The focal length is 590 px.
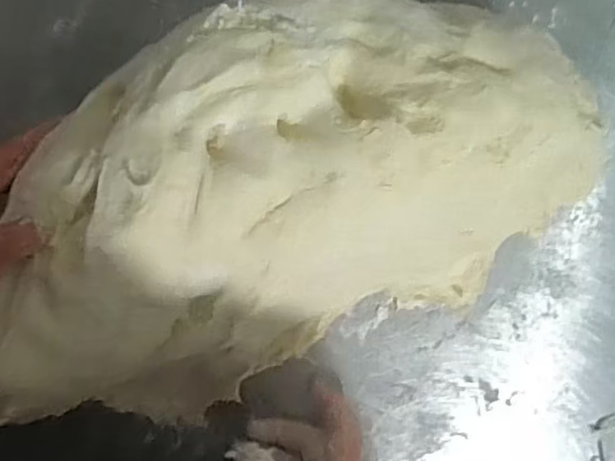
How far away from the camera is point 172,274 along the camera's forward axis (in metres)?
0.279

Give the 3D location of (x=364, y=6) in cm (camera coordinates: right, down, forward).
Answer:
(3.0, -11.5, 29.3)

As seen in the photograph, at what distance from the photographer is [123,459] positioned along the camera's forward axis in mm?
406

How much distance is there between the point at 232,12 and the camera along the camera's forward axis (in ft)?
0.928

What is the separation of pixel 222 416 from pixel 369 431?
0.096 m

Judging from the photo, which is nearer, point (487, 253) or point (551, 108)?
point (551, 108)

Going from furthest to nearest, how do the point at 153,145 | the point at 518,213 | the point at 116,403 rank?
1. the point at 116,403
2. the point at 518,213
3. the point at 153,145

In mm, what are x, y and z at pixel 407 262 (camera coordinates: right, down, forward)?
(58, 17, 334)

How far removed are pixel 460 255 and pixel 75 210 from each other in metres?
0.205

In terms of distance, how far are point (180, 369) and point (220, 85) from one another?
0.190 meters

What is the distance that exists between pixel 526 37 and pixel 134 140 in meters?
0.200

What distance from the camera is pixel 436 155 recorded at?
28.2 cm

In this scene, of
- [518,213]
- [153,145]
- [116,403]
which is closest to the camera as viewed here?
[153,145]

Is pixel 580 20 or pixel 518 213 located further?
pixel 580 20

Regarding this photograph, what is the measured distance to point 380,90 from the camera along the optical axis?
0.284m

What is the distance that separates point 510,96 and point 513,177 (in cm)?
4.3

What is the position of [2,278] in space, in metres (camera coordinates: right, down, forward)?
(-0.140, 0.021, 0.295)

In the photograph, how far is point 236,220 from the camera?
0.914 feet

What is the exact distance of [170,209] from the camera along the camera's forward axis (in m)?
0.265

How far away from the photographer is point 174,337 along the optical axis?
1.054ft

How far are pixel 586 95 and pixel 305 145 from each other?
15.7cm

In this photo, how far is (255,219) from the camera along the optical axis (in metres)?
0.282

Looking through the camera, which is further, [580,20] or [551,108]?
[580,20]
